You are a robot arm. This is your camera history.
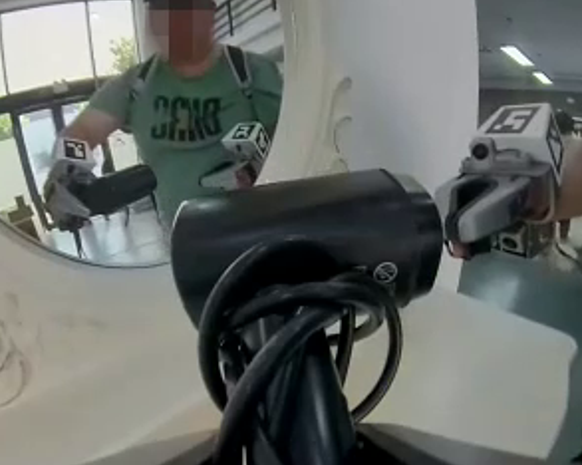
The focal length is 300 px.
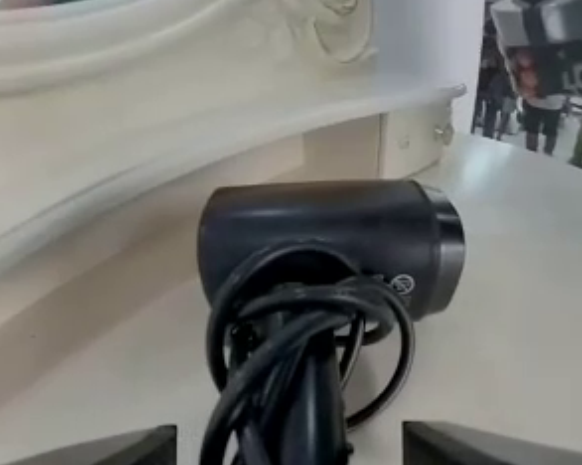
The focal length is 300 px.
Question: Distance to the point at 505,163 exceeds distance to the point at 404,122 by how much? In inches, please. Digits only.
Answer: 3.0

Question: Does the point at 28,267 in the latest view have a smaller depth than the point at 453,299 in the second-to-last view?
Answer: Yep.

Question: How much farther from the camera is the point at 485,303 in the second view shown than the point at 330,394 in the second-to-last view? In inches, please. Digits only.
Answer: 2.9

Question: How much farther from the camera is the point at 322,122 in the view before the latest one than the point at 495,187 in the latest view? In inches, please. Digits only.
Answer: 5.8

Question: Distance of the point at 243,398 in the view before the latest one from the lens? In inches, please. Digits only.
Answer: 3.6

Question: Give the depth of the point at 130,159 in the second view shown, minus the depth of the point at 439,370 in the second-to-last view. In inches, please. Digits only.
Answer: -9.5

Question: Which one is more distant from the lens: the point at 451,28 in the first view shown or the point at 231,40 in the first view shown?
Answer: point at 451,28 in the first view shown

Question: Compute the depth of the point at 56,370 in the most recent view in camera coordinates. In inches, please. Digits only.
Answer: 5.5

